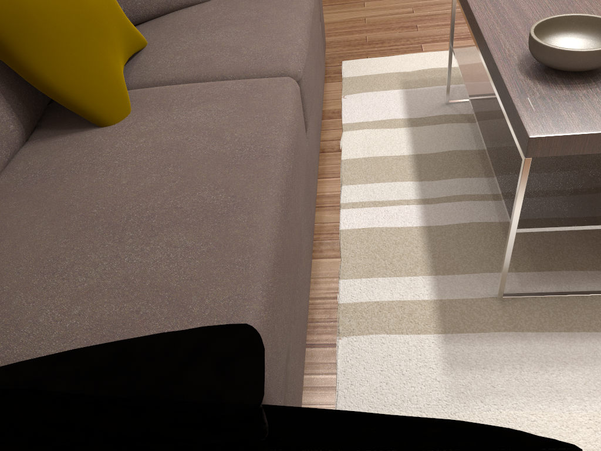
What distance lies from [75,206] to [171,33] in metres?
0.92

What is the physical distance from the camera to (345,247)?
1732mm

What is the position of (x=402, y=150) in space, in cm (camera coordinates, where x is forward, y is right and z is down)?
(209, 41, -30)

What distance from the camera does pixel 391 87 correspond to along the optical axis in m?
2.47

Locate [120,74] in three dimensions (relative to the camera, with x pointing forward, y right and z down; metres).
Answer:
(1.45, -0.50, -0.42)

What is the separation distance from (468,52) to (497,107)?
43cm

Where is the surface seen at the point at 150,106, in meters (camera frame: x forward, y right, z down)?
(1.43, -0.41, -0.33)

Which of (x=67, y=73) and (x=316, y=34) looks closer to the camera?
(x=67, y=73)

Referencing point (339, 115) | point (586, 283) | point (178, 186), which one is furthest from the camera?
point (339, 115)

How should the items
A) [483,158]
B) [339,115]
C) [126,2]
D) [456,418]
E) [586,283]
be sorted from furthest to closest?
[339,115] > [483,158] > [126,2] > [586,283] > [456,418]

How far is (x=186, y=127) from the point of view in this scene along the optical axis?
1310 millimetres

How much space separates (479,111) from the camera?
5.73 feet

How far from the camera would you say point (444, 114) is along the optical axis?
2.24 m

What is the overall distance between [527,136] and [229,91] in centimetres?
79

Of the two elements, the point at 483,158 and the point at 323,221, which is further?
the point at 483,158

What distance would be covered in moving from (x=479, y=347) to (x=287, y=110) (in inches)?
31.9

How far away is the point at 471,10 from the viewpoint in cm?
166

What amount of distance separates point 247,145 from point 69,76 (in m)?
0.50

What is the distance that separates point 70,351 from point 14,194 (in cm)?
38

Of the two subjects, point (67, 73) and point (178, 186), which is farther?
point (67, 73)

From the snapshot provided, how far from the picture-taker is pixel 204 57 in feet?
5.40

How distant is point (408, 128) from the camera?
2.20 m

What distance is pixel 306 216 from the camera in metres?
1.52
